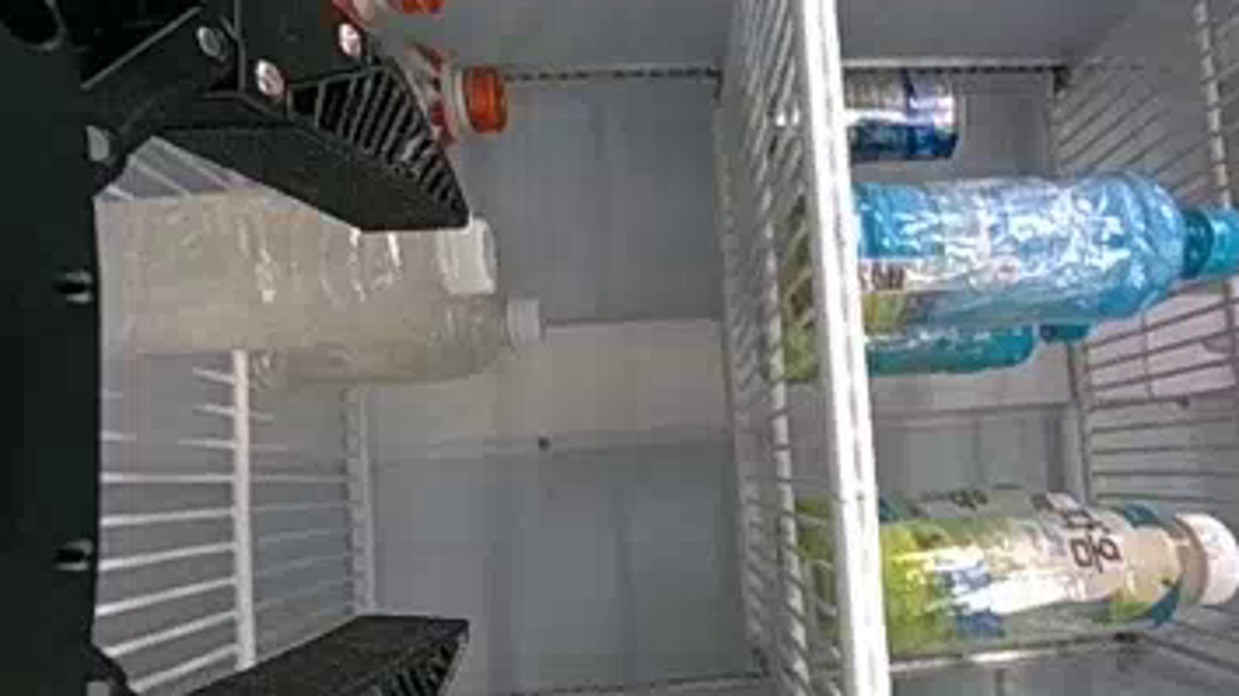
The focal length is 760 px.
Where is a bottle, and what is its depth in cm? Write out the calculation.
Location: (1009, 253)
Edges: (1052, 184), (1056, 324)
Apparent size = √((1056 − 1052)² + (324 − 184)²) = 140 px
Actual size ≈ 6.0 cm
Distance from the camera = focal length × actual size ÷ apparent size = 760 × 6.0 ÷ 140 = 32.6 cm
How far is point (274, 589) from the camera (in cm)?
44.9
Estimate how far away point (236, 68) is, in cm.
11.1
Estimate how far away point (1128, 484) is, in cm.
59.7
